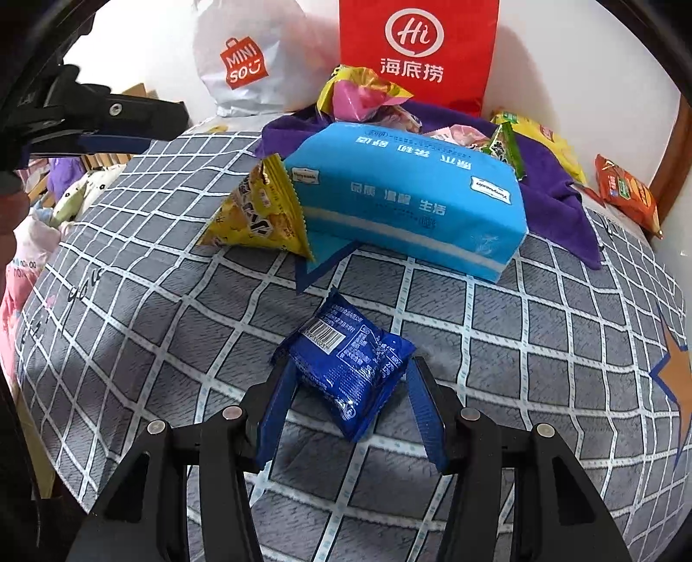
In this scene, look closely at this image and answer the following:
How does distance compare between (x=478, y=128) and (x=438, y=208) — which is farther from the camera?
(x=478, y=128)

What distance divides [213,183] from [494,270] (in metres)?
0.27

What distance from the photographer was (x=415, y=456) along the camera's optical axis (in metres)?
0.10

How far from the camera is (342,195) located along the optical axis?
0.15 metres

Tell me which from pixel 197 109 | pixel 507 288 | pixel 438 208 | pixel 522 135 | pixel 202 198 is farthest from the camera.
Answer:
pixel 197 109

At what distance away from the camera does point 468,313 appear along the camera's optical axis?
0.15 meters

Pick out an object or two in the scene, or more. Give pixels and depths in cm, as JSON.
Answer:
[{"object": "dark blue snack packet", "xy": [350, 368], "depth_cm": 10.5}, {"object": "yellow packet", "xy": [264, 212], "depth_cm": 14.9}]

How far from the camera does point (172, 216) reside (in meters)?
0.21

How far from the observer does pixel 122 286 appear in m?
0.16

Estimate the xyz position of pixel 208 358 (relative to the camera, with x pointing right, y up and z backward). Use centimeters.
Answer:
(-7.9, -3.5, -13.0)

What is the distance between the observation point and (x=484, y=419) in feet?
0.23

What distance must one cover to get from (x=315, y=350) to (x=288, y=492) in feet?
0.23

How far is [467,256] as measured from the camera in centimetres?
15.5

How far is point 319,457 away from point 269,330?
7.4 centimetres

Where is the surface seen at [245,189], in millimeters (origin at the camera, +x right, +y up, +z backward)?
(-64, 64, -144)

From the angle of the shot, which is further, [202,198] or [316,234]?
[202,198]

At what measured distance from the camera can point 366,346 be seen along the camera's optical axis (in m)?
0.11

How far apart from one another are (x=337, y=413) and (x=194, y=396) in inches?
3.16
